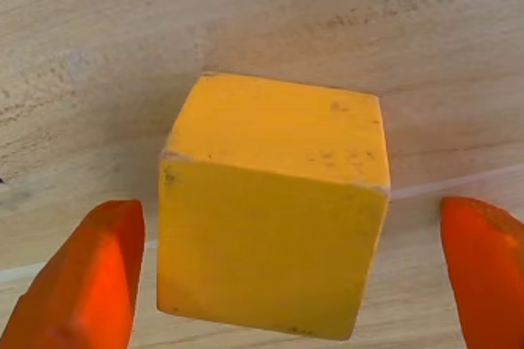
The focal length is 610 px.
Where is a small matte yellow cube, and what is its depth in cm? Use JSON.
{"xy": [273, 180], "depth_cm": 10.3}
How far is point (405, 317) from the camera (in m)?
0.17
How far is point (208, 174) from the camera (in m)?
0.10
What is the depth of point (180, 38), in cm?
13.3
